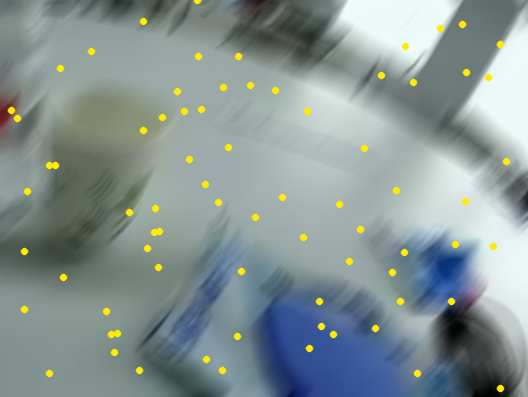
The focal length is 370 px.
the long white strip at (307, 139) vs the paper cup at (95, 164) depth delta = 36.7 cm
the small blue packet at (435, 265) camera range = 36.5 cm
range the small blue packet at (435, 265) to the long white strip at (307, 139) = 24.8 cm
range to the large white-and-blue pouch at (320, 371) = 18.3 cm
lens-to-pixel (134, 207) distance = 19.5 cm
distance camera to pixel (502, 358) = 28.9 cm
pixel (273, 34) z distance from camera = 364.6 cm
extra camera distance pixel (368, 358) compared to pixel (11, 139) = 6.7 cm
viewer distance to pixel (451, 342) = 27.0 cm
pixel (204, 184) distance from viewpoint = 30.5 cm
